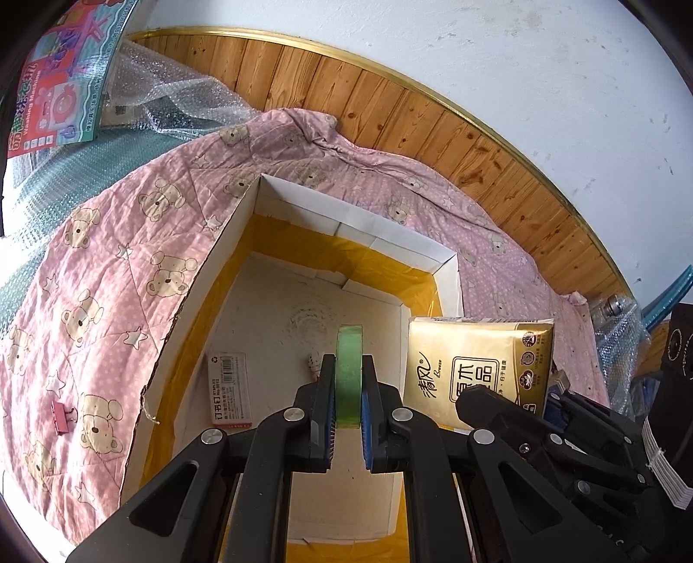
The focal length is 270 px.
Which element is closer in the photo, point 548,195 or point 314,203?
point 314,203

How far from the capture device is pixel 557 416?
0.307ft

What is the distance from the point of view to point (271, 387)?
0.805 feet

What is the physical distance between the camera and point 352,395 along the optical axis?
0.097 meters

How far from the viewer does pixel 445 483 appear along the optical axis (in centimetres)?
5.0

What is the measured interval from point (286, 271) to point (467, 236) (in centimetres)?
42.1

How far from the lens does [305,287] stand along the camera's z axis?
1.060 feet

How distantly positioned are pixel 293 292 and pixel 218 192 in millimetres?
191

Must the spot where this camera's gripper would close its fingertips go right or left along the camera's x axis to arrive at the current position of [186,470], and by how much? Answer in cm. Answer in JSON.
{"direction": "left", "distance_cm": 4.5}

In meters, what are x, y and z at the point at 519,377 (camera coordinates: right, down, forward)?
(0.073, 0.035, 0.091)

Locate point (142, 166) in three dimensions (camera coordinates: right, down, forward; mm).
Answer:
(-299, -186, 270)

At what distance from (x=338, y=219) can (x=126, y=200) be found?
289 mm

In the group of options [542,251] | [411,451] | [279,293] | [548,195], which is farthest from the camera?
[542,251]

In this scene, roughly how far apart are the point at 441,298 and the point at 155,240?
1.143ft

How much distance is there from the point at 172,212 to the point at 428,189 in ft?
1.622

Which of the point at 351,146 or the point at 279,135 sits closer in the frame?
the point at 279,135

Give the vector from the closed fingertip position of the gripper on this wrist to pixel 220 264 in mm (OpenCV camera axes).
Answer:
(-100, -58, 64)

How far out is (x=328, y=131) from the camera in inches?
19.29

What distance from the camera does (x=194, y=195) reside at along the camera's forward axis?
309 mm

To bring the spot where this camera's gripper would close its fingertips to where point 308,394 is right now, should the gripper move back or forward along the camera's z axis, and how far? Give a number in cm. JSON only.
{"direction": "back", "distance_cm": 3.7}

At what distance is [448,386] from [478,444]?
0.054 meters

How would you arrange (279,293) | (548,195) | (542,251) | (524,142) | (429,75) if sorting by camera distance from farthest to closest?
1. (542,251)
2. (548,195)
3. (524,142)
4. (429,75)
5. (279,293)

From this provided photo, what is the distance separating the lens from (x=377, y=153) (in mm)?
517

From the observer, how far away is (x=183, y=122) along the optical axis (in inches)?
15.28

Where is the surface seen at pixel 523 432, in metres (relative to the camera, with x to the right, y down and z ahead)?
(0.071, 0.056, 0.078)

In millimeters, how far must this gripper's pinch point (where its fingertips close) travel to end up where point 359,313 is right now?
204

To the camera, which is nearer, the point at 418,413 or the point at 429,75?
the point at 418,413
